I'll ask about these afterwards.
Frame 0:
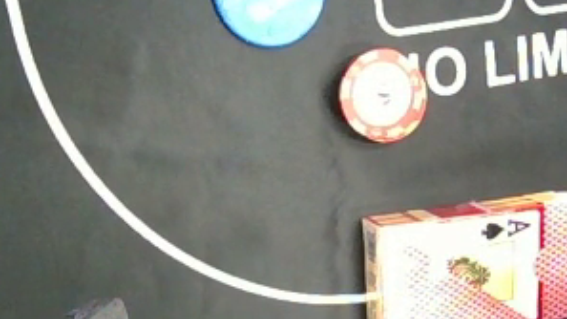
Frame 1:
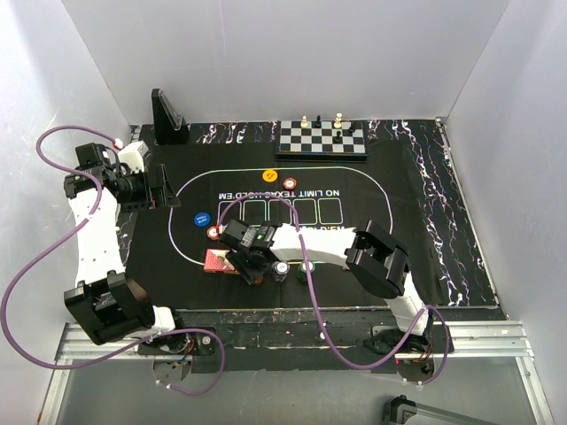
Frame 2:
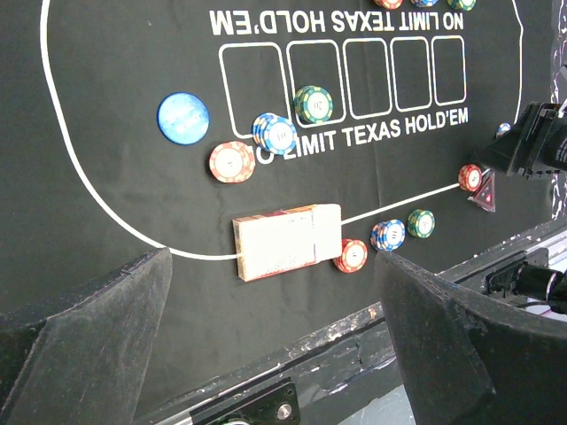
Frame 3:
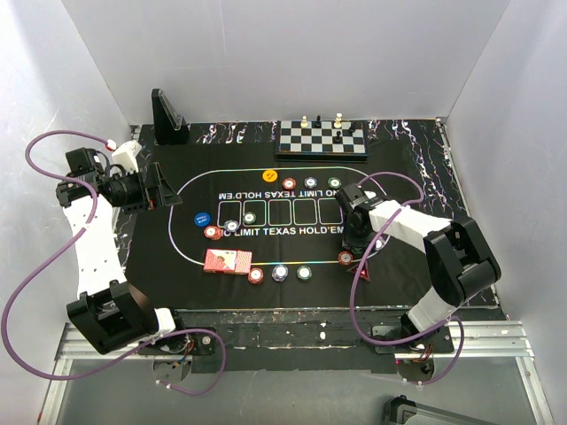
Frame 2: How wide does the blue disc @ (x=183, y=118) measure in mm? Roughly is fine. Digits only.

49

